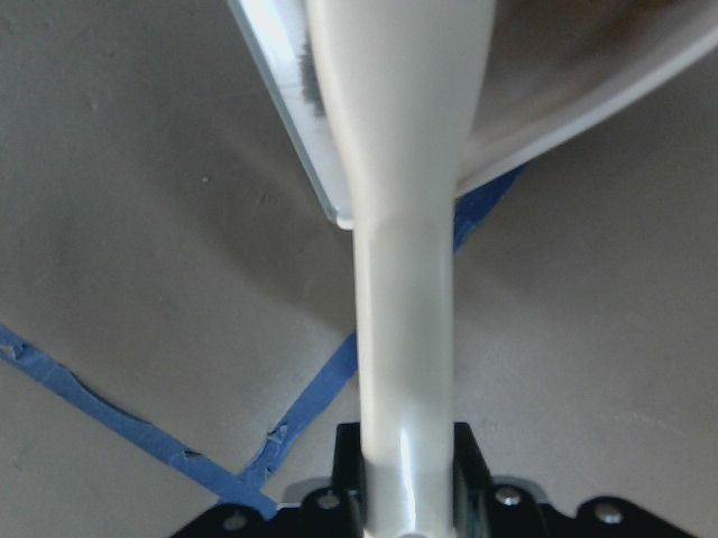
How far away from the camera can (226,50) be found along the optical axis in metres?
0.147

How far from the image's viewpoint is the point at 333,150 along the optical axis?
0.507 feet

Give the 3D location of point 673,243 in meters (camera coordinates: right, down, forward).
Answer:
(0.099, -0.008, 0.170)

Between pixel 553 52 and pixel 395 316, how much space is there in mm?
91

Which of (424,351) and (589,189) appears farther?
(589,189)

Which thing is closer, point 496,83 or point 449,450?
point 449,450

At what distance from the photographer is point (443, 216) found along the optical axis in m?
0.129

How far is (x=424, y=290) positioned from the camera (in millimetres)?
127

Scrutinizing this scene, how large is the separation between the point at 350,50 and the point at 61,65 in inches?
3.34

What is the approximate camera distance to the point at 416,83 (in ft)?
0.398

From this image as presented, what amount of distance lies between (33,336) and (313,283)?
3.59 inches

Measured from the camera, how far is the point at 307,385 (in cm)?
17.6

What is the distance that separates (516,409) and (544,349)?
0.079 feet

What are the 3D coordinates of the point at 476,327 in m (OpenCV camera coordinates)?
(0.036, 0.020, 0.174)

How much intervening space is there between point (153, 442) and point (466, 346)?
111 millimetres

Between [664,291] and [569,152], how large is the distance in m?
0.059

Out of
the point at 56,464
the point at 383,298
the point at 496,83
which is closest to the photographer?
the point at 383,298

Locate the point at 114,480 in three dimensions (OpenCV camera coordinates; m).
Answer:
(-0.088, 0.074, 0.182)

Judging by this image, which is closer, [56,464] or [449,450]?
[449,450]

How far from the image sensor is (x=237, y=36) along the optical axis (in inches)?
5.76

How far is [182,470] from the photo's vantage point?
0.594 ft

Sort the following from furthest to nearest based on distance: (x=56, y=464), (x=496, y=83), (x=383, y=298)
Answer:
1. (x=56, y=464)
2. (x=496, y=83)
3. (x=383, y=298)

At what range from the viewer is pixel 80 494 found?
7.22 inches
